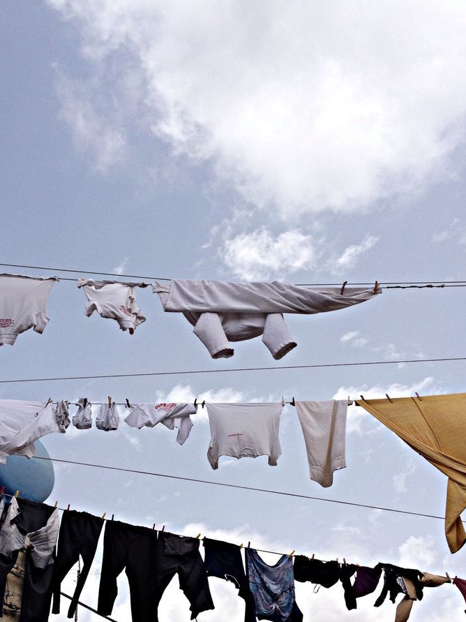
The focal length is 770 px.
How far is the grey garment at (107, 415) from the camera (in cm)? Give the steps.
Opposite edges: (108, 402), (108, 431)
Real size ≈ 29.0 cm
Apparent size = 431 − 402 = 29 px
Depth = focal length × real size ÷ apparent size = 770 × 29.0 ÷ 29 = 770.0 cm
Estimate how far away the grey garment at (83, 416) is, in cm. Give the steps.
Opposite edges: (82, 398), (82, 430)
Real size ≈ 30.5 cm
Apparent size = 430 − 398 = 32 px
Depth = focal length × real size ÷ apparent size = 770 × 30.5 ÷ 32 = 733.9 cm
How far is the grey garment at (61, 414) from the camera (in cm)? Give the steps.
Opposite edges: (61, 400), (63, 433)
Real size ≈ 31.3 cm
Apparent size = √((63 − 61)² + (433 − 400)²) = 33 px
Depth = focal length × real size ÷ apparent size = 770 × 31.3 ÷ 33 = 730.3 cm
